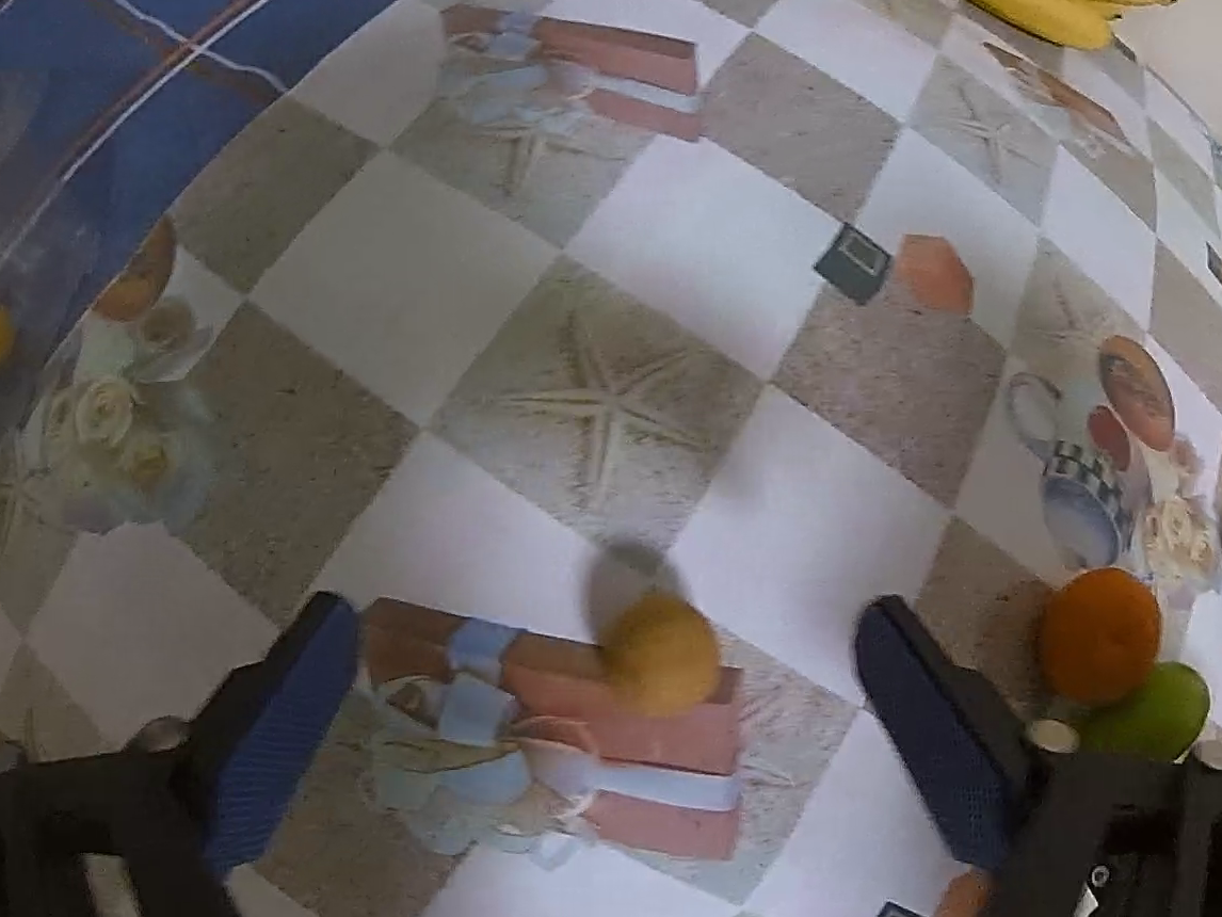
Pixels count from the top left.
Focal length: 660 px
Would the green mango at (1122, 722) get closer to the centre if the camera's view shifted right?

yes

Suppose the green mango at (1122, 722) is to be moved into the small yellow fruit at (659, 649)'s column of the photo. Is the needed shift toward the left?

yes

